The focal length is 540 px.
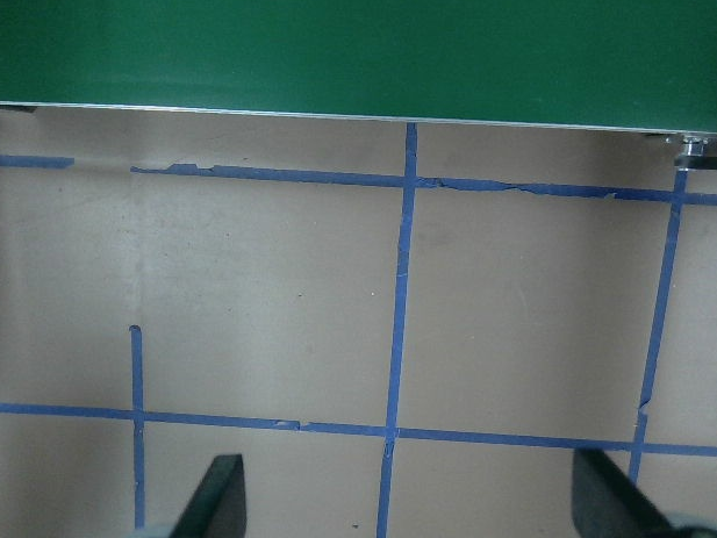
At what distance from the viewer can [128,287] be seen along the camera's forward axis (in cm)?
50.7

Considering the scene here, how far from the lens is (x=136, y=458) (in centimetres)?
53.8

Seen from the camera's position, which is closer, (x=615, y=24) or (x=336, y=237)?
(x=615, y=24)

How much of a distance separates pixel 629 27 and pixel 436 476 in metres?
0.423

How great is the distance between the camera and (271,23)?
393 millimetres

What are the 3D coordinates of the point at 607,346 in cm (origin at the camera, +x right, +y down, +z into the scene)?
(23.2, 7.3, 50.2)

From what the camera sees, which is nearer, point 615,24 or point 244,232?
point 615,24

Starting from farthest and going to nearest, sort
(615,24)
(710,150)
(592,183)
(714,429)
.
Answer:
(714,429), (592,183), (710,150), (615,24)

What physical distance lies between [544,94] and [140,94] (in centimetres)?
30.0

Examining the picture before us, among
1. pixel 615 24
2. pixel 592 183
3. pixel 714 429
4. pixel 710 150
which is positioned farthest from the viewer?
pixel 714 429

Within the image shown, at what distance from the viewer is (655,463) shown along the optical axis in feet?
1.708

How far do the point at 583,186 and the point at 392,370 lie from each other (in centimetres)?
24.1

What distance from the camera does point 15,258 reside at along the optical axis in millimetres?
506

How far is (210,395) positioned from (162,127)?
0.832 feet

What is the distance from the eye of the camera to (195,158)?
0.484 metres

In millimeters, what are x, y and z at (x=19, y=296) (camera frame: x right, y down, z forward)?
(-320, 26, 512)

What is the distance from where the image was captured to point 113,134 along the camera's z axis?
48.2 cm

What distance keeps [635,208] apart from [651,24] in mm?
158

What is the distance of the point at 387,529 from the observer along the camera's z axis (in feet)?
1.780

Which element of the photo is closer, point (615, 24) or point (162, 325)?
point (615, 24)

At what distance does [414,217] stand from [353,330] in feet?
0.391

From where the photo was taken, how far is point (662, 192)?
0.475 metres

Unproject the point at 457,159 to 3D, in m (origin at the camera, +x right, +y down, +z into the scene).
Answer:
(0.087, -0.096, 0.476)
